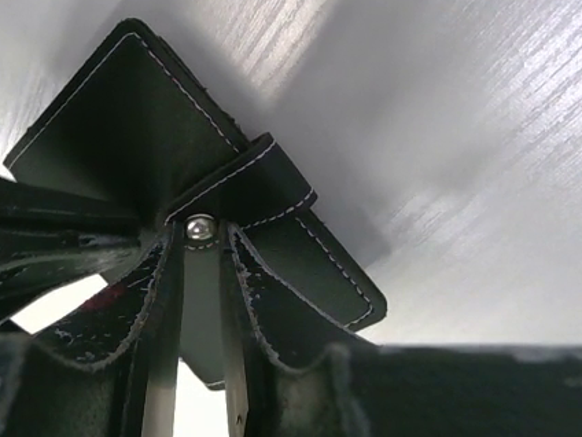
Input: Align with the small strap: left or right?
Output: right
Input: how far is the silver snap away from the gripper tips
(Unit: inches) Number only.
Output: 0.1
